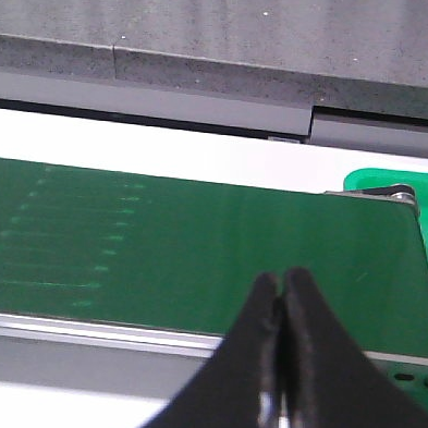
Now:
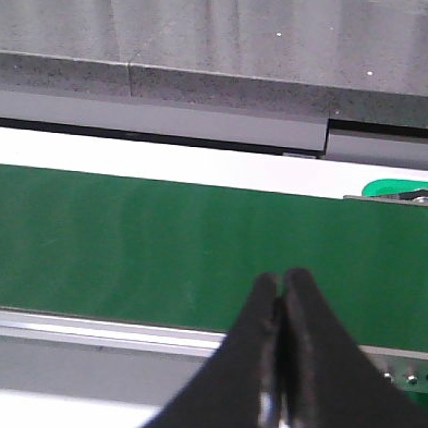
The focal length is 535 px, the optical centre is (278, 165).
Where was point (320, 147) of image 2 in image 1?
[305, 132]
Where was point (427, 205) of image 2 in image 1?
[404, 201]
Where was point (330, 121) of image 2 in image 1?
[315, 107]
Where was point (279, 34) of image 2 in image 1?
[266, 13]
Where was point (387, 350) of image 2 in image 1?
hidden
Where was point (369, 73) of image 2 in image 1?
[355, 59]
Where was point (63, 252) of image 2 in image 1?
[51, 250]
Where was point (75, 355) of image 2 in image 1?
[65, 351]
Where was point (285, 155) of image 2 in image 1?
[270, 139]
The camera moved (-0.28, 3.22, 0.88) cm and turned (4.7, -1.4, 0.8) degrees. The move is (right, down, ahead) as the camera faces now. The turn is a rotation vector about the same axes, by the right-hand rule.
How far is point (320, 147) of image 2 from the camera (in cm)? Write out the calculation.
Same point in image 1: (305, 132)
Lens distortion: small
With the camera's turn undone = (305, 132) rotated by (-4.7, 1.4, -0.8) degrees = (318, 175)
Shift in y = 175 - 147 = 28 px
Pixels from centre = 175 - 165 = 10 px
Depth = (focal length × move down - pixels from centre × move ahead) / shift = (535 × 3.22 - 10 × 0.88) / 28 = (1722.7 - 8.8) / 28 = 1713.9 / 28 = 61.2 cm
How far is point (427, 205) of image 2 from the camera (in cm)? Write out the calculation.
Same point in image 1: (404, 201)
Lens distortion: small
With the camera's turn undone = (404, 201) rotated by (-4.7, 1.4, -0.8) degrees = (420, 244)
Shift in y = 244 - 205 = 39 px
Pixels from centre = 244 - 165 = 79 px
Depth = (focal length × move down - pixels from centre × move ahead) / shift = (535 × 3.22 - 79 × 0.88) / 39 = (1722.7 - 69.52) / 39 = 1653.18 / 39 = 42.4 cm
